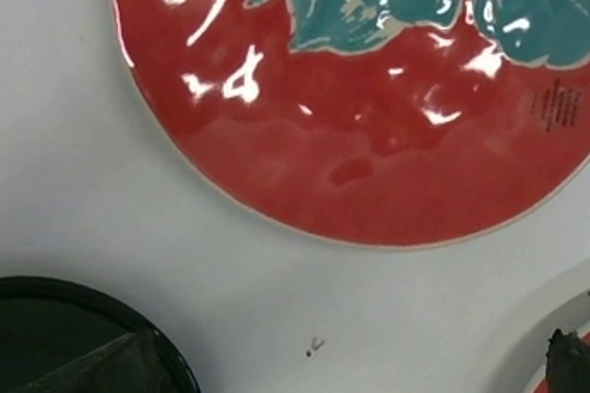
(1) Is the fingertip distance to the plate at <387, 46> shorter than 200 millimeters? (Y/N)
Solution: Y
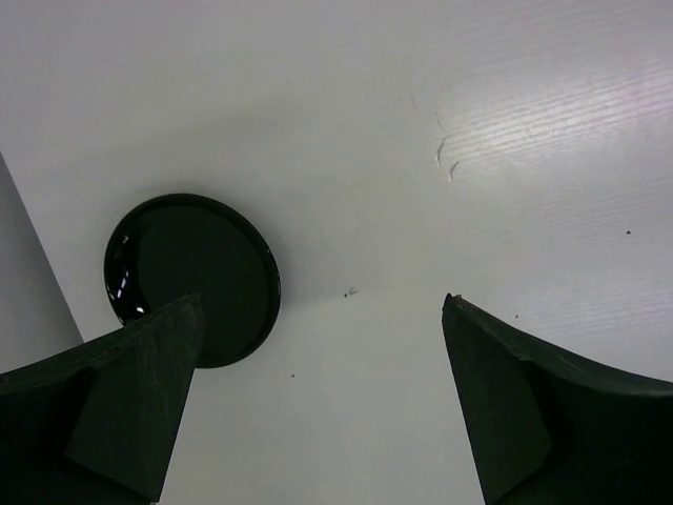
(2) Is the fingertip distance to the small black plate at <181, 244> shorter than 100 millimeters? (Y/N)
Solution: N
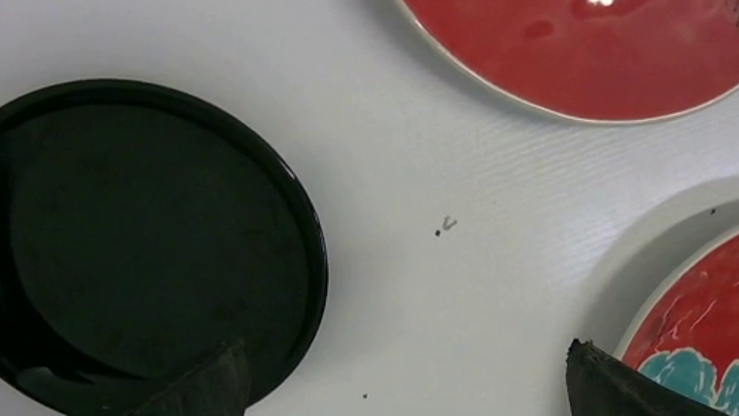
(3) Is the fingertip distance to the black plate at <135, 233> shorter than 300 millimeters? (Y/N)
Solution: Y
